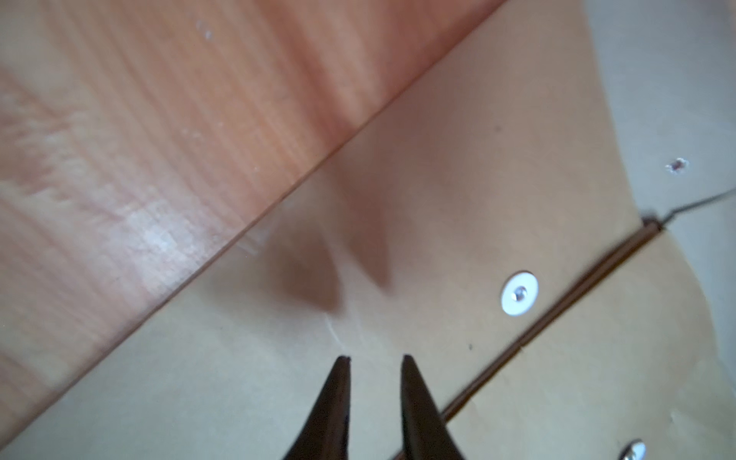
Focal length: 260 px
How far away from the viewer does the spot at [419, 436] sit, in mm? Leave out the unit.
62
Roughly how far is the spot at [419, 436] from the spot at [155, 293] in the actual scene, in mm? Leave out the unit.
95
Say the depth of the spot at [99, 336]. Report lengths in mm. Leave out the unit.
88
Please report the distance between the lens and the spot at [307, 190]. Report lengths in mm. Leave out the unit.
95
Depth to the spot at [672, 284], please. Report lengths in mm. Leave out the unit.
186
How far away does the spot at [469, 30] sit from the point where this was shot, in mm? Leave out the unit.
104
